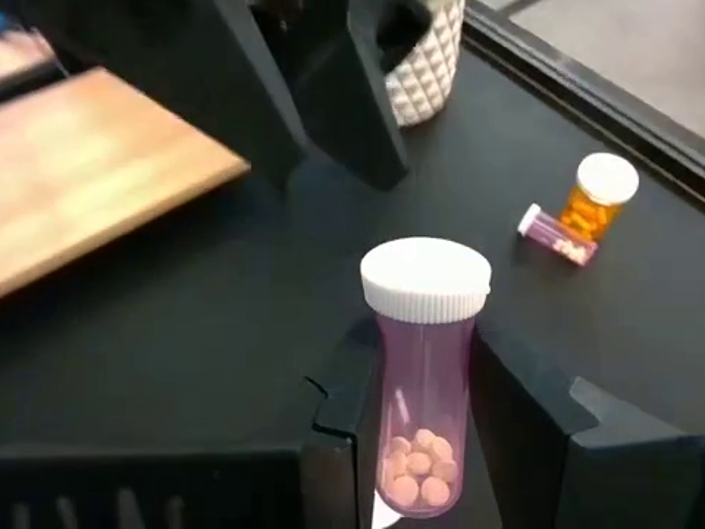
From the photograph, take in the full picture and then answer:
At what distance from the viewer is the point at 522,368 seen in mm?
76

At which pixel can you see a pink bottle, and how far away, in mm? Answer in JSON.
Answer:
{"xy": [422, 373], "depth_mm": 91}

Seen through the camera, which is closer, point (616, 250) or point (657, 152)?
point (616, 250)

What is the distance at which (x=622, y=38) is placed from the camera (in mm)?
1807

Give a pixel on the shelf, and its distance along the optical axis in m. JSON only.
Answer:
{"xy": [47, 182], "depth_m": 0.418}

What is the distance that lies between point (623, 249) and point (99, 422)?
0.434 metres

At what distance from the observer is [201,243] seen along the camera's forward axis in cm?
43.0

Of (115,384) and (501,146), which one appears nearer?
(115,384)

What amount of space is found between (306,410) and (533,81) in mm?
526

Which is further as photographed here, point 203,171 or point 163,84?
point 203,171

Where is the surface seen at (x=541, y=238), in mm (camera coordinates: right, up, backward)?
(160, 22, -393)

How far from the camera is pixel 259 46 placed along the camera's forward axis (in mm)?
102

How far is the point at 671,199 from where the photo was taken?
1.352 ft

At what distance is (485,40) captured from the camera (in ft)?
1.743

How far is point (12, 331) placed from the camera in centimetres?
40.2

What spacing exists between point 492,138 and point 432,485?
16.64 inches

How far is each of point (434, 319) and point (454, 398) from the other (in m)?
0.020

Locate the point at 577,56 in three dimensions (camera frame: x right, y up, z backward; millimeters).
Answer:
(872, 805, -1771)

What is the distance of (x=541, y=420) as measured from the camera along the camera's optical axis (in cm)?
6.4
